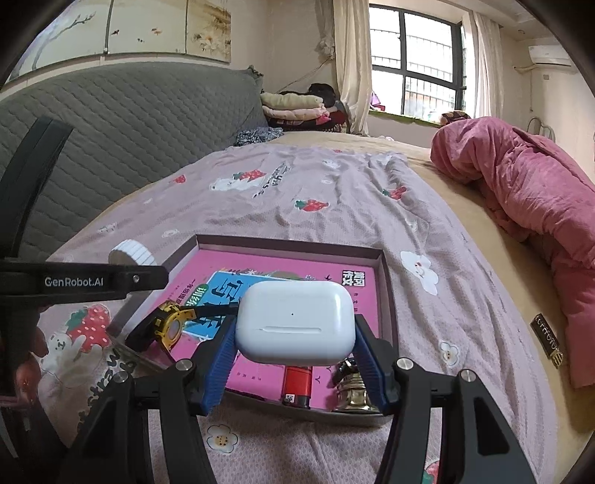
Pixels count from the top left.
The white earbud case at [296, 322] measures 6 cm across.
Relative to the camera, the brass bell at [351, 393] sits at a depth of 14 cm.
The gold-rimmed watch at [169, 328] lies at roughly 20 cm from the camera.
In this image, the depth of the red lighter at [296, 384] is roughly 17 cm.
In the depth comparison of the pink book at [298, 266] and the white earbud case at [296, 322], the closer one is the white earbud case.
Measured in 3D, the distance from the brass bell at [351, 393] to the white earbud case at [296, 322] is 9 cm.
